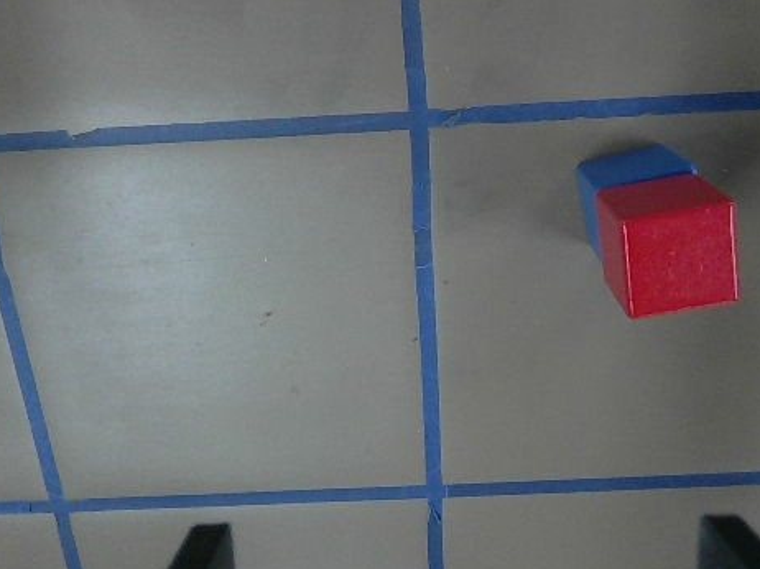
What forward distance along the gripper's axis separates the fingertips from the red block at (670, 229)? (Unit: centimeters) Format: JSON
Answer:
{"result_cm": 18}
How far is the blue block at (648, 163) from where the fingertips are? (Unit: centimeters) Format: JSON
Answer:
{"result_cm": 27}
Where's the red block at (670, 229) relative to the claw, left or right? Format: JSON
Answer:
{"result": "right"}
